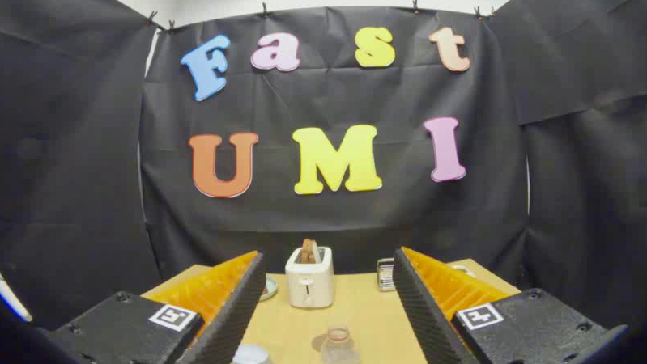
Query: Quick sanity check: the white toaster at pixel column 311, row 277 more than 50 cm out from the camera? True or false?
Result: true
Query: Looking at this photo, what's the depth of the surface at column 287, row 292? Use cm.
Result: Relative to the camera, the surface at column 287, row 292 sits at a depth of 79.2 cm.
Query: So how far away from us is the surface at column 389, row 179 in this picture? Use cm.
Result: The estimated depth of the surface at column 389, row 179 from the camera is 102.8 cm.
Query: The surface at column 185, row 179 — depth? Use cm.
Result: The depth of the surface at column 185, row 179 is 105.3 cm.
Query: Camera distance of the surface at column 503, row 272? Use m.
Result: In this image, the depth of the surface at column 503, row 272 is roughly 1.032 m.
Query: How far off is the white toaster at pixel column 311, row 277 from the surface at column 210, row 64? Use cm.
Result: The white toaster at pixel column 311, row 277 lies at a distance from the surface at column 210, row 64 of about 114.6 cm.
